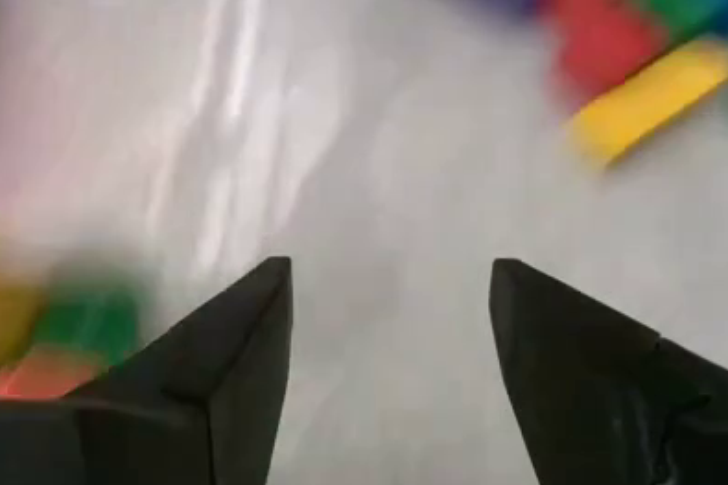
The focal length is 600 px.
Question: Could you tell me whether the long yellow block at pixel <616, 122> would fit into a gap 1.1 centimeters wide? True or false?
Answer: false

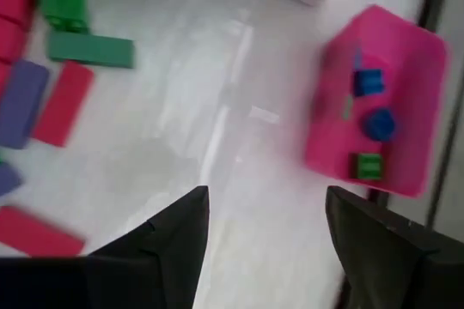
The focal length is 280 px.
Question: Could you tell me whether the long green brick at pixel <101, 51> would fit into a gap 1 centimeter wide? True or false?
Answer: false

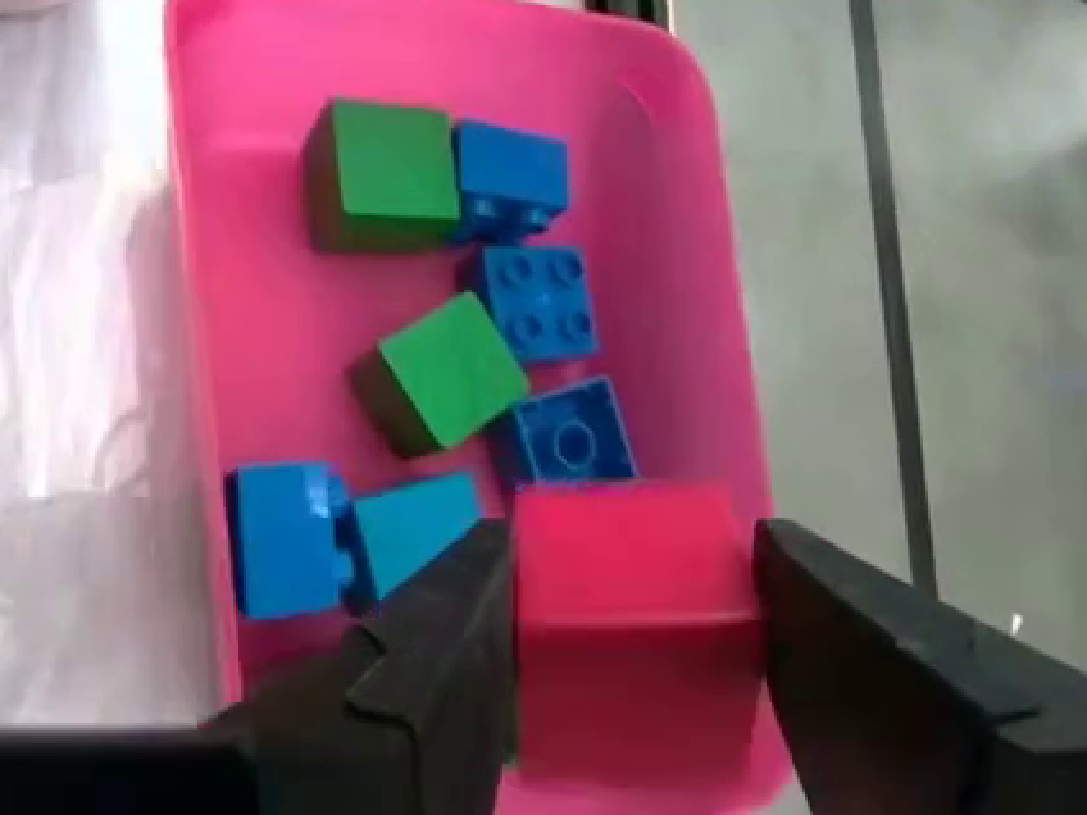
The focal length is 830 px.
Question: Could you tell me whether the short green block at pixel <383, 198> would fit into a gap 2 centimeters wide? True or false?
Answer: false

